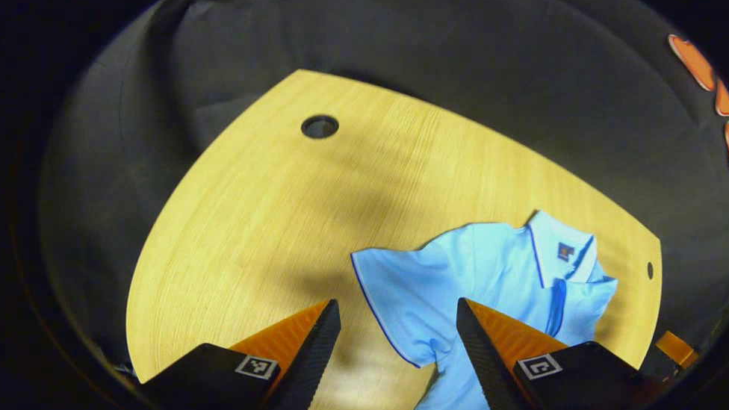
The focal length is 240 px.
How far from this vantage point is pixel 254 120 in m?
0.361

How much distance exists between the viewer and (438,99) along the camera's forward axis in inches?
13.08

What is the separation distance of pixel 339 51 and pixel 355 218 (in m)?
0.313

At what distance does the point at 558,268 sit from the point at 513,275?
0.083 m

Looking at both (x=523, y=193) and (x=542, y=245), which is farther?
(x=523, y=193)

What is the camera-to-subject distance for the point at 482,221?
0.955 feet

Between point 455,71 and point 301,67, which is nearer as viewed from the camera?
point 455,71

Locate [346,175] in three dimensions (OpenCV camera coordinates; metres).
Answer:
(-0.024, -0.045, 0.321)

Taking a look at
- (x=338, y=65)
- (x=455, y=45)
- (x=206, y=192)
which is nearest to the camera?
(x=455, y=45)

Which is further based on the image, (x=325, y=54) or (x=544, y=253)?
(x=325, y=54)

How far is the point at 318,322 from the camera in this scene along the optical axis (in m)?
0.115

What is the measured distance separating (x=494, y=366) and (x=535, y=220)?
285 millimetres

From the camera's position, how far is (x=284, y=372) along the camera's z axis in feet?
0.222

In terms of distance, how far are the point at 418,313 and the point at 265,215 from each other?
225mm

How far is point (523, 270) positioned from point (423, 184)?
19.4 cm

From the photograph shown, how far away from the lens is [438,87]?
0.310 m

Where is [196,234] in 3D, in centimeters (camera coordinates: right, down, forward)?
(-23.1, 4.2, 26.3)

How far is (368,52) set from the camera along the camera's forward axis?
0.995 ft

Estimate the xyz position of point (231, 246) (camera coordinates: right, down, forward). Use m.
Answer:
(-0.169, 0.056, 0.263)

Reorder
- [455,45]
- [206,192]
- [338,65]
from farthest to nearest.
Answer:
[338,65], [206,192], [455,45]

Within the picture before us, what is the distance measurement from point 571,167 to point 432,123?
0.878 ft

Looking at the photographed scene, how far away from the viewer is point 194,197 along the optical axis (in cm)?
28.8

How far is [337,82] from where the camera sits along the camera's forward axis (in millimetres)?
414
